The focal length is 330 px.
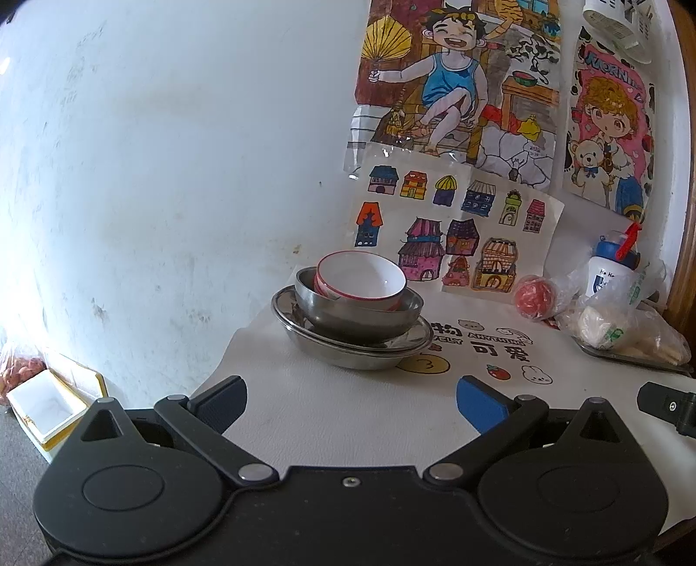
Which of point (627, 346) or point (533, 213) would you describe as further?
point (533, 213)

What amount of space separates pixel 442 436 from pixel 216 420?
0.562ft

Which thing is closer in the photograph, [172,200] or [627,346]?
[627,346]

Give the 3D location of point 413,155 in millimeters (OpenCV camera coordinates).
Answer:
(105, -241, 497)

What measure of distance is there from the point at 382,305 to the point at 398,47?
18.16 inches

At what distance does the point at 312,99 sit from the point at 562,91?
1.538 feet

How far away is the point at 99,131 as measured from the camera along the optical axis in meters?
0.512

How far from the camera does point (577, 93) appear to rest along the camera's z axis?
0.413 metres

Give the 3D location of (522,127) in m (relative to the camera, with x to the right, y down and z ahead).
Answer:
(0.303, -0.304, 0.457)

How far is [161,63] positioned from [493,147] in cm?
69.0

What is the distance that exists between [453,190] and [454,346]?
0.282 meters

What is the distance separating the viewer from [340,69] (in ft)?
1.500

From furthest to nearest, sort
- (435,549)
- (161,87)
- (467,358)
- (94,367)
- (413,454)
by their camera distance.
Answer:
(94,367), (161,87), (467,358), (413,454), (435,549)

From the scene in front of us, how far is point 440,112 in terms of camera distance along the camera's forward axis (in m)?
0.466

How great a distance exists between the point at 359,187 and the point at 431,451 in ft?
1.428

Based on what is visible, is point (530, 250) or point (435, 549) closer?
point (435, 549)

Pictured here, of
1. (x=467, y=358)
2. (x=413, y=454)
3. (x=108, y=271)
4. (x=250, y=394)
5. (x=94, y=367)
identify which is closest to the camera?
(x=413, y=454)

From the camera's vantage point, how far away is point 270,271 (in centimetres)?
58.7

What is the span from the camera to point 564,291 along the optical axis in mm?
462

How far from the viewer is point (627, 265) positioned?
421 mm

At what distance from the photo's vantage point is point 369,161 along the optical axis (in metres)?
0.507

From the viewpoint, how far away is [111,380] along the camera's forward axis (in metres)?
0.739

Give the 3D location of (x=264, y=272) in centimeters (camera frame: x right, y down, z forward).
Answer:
(-16.0, -5.2, 58.9)
